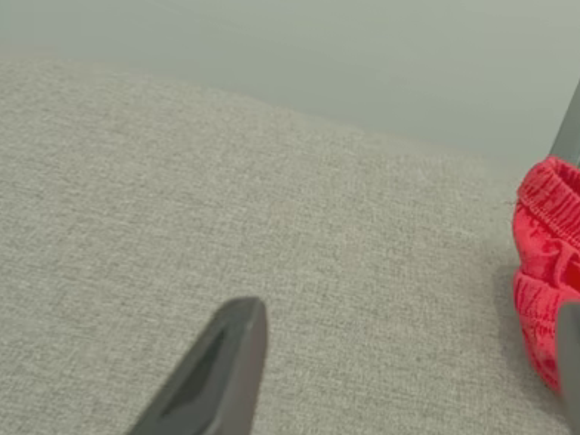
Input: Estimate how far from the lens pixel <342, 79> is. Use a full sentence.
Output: Pixel <342, 79> has a depth from the camera of 727 millimeters.
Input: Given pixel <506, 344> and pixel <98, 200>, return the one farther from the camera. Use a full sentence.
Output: Looking at pixel <506, 344> and pixel <98, 200>, the one further back is pixel <98, 200>.
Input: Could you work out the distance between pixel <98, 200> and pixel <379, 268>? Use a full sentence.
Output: From pixel <98, 200> to pixel <379, 268> it is 118 millimeters.
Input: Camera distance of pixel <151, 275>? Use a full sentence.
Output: The depth of pixel <151, 275> is 271 millimeters.
